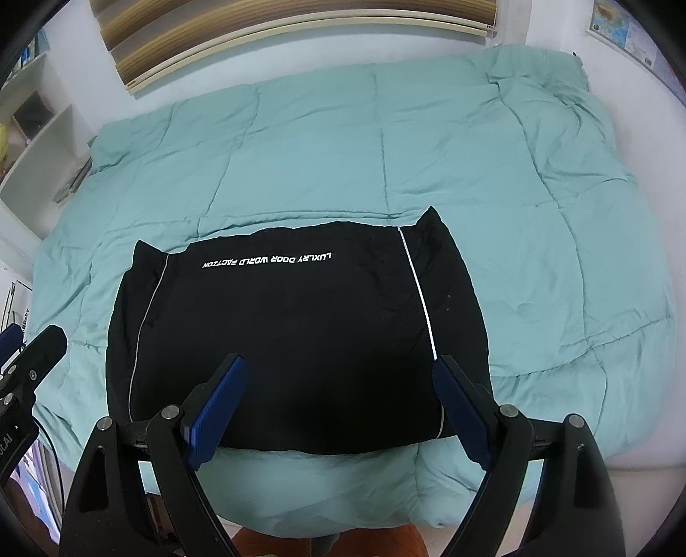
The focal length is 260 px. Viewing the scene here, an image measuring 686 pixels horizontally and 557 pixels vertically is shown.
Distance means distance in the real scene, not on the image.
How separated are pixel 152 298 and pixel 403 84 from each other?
0.85 meters

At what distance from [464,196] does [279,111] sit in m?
0.58

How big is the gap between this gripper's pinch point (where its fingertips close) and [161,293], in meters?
0.29

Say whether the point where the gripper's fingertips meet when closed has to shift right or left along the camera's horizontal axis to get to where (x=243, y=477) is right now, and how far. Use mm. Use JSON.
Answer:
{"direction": "left", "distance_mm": 112}

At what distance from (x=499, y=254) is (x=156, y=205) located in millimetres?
767

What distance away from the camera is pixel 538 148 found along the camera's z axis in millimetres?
446

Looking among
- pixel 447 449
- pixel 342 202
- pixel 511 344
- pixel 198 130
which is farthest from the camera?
pixel 198 130

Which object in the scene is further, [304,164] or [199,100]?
[199,100]

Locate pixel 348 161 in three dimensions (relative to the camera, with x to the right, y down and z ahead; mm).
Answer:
(13, -273, 513)

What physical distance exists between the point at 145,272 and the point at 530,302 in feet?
1.98

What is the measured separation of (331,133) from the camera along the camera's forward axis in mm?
573

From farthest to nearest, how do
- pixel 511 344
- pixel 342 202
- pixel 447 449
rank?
pixel 342 202 > pixel 511 344 > pixel 447 449

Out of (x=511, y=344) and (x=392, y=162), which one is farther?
(x=392, y=162)

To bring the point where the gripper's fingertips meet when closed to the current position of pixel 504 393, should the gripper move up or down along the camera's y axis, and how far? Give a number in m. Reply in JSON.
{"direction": "down", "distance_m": 0.103}

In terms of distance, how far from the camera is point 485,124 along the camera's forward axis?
20.49 inches

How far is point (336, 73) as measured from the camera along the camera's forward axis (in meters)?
0.66

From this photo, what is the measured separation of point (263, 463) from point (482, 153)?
708 millimetres

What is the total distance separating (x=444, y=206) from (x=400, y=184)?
0.309 ft

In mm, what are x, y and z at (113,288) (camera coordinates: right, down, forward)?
(-507, -6, 428)

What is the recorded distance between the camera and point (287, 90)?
0.67m

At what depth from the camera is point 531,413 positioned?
0.888ft

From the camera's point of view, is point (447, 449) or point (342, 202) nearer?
point (447, 449)

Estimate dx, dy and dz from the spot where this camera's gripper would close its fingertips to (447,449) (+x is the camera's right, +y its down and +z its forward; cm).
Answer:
(12.4, 15.1, 12.7)

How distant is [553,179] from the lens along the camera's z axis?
1.384 feet

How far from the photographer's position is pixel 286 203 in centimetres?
47.0

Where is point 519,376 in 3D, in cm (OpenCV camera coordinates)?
(25.1, 12.1, 30.2)

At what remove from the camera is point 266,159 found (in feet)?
1.78
